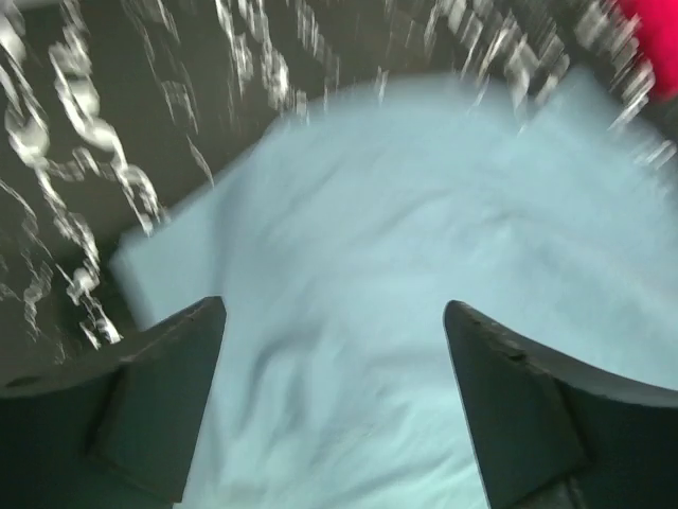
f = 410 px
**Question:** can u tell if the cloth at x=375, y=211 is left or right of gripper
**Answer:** right

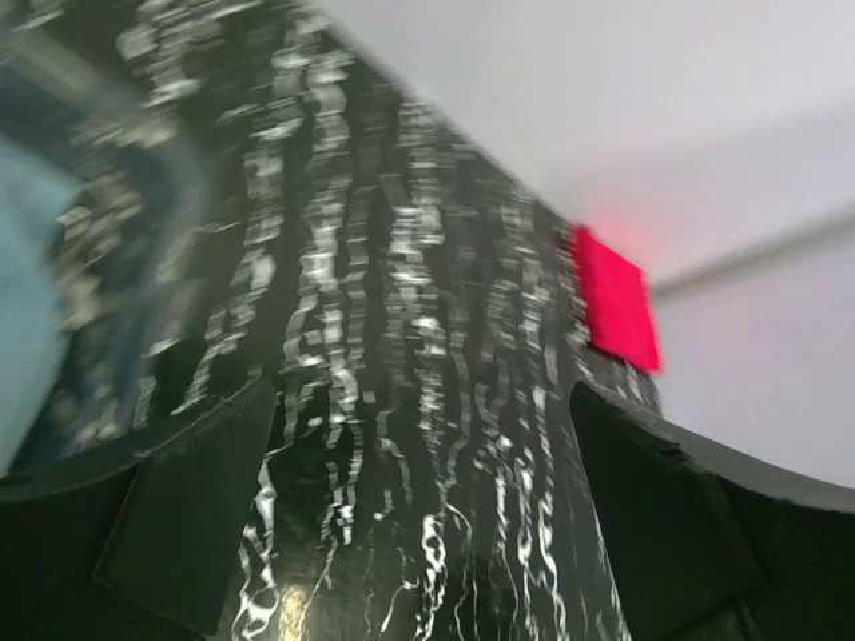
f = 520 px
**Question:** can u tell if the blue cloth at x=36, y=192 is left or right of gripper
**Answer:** left

